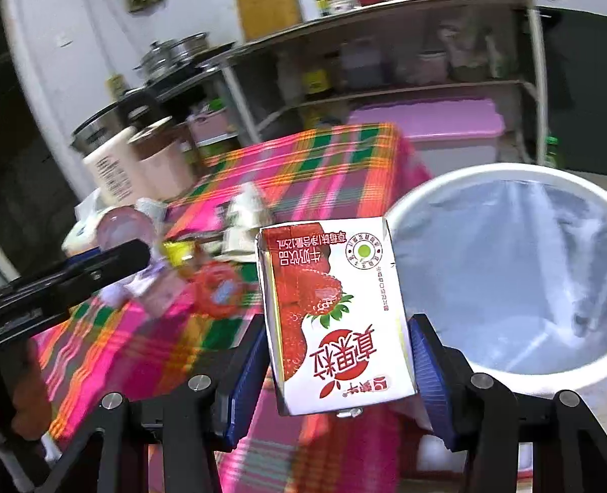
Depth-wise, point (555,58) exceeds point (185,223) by 10 inches.
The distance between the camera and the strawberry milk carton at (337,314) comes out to 4 inches.
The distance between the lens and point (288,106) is 49 inches.
